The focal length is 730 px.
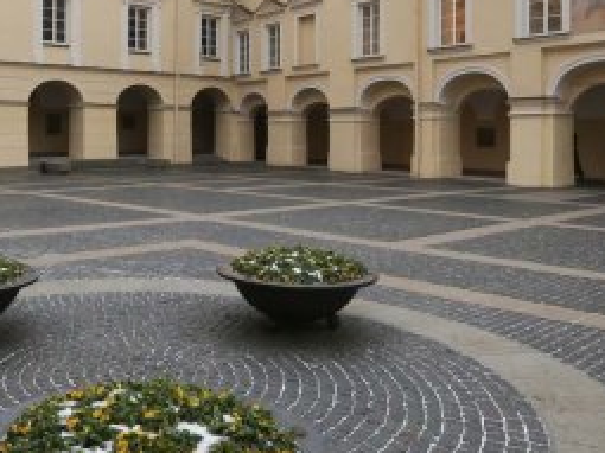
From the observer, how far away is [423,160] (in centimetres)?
2547

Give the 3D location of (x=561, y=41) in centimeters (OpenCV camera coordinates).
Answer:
(697, -523, 2120)

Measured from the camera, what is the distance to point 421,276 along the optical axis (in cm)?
955

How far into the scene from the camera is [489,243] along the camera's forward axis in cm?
1228

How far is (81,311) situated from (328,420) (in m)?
3.20

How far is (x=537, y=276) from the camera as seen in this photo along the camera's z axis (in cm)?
979

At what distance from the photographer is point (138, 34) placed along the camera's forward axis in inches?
1145

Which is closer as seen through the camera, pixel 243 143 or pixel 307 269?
pixel 307 269

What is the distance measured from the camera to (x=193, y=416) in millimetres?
3533

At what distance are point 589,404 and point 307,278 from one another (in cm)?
232

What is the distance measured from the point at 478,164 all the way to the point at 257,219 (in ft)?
55.1

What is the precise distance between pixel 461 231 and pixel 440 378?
25.8 feet

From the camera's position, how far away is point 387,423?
504 centimetres

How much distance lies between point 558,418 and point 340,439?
148cm

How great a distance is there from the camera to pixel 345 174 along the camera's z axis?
27.0 m

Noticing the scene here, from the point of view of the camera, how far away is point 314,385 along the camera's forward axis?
5629 millimetres

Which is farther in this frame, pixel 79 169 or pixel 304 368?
pixel 79 169

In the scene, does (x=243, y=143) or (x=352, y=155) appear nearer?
(x=352, y=155)

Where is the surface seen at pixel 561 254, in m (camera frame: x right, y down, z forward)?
(3.60, 0.34, 11.38)

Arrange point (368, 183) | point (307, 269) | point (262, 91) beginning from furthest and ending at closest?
point (262, 91) > point (368, 183) > point (307, 269)

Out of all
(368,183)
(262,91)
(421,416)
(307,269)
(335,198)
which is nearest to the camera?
(421,416)

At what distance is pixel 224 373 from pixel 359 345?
4.59 feet

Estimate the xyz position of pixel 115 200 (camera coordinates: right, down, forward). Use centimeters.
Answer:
(-457, -64, 1704)
